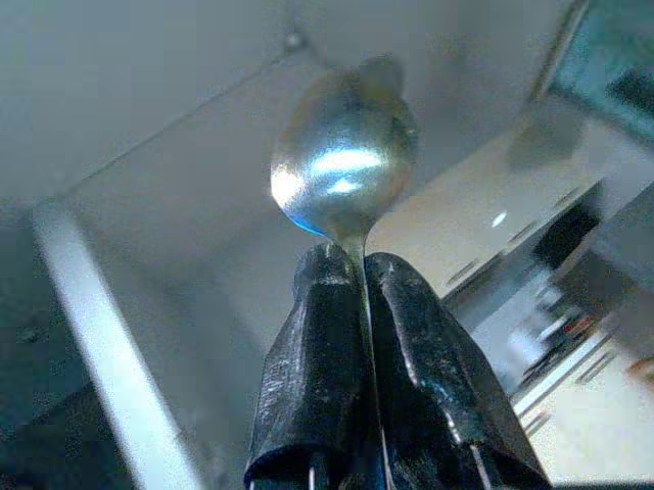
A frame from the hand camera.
### What depth would a depth sensor at the camera report for the spot at (383, 191)? (in inches)
About 4.7 in

### what depth is the metal spoon at (344, 168) at
(in inches)
About 4.6 in

### What's the camera depth reading for the spot at (307, 182)? (in inches)
About 4.8 in

### Camera-wise, the spot at (357, 246) or the spot at (374, 423), which is closer?
The spot at (374, 423)

### When you look at this photo, can you tell me which of the two, the spot at (382, 282) or the spot at (359, 132), is positioned farther away from the camera that took it?
The spot at (359, 132)

### What depth would a depth sensor at the camera report for the spot at (308, 372)? (in inches)
About 2.4 in

### Between the spot at (383, 191) and the metal spoon at (344, 168), how far is it? (in inches)
About 0.5 in

